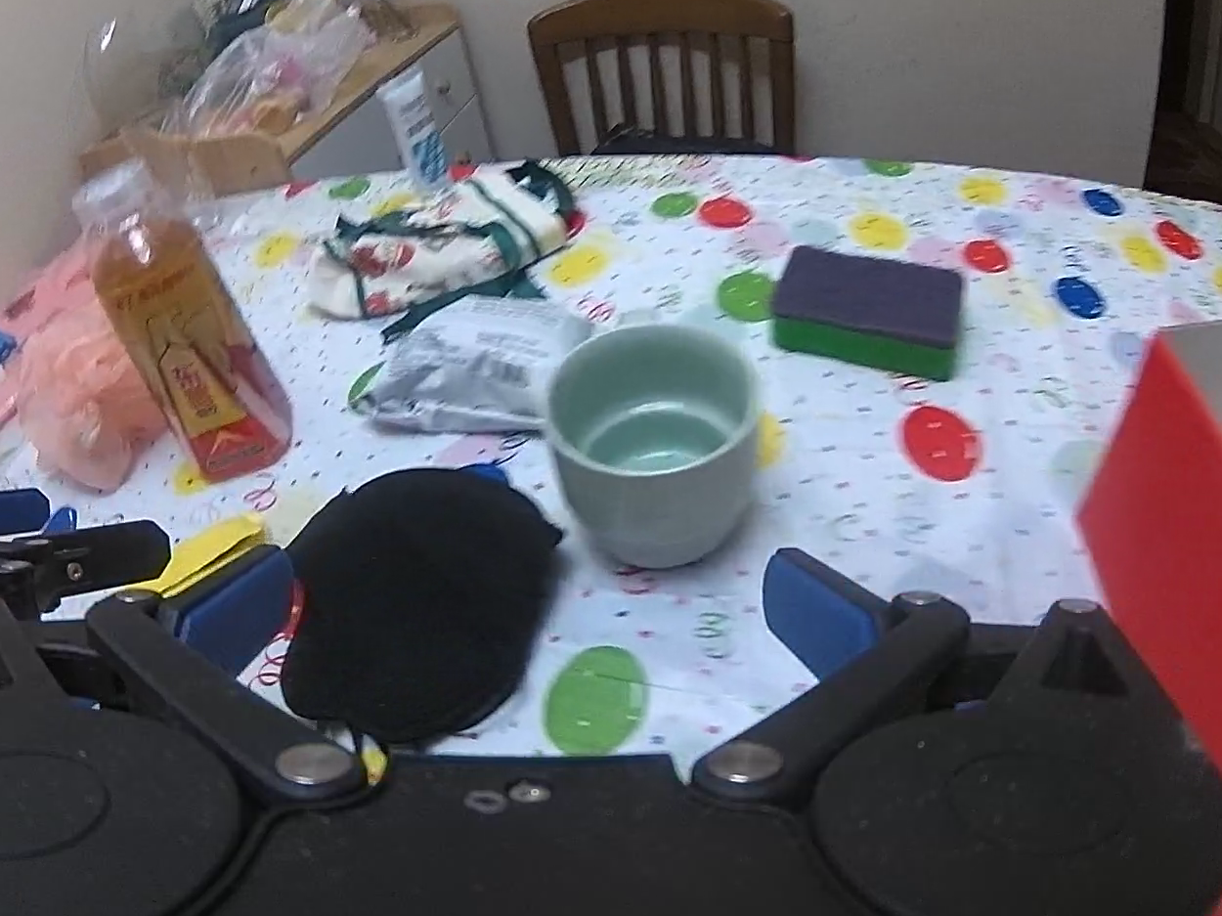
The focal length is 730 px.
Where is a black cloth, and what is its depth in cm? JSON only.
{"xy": [425, 571], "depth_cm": 28.3}
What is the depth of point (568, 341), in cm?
36.7
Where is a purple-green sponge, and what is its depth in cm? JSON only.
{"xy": [870, 311], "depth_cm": 34.5}
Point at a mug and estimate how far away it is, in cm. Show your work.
Location: (653, 412)
Edge pixels: (652, 325), (652, 567)
Apparent size = 567 - 325 = 242 px
Real size ~ 9.9 cm
Distance = focal length * real size / apparent size = 730 * 9.9 / 242 = 29.9 cm
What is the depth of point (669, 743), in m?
0.233
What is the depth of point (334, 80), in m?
0.823
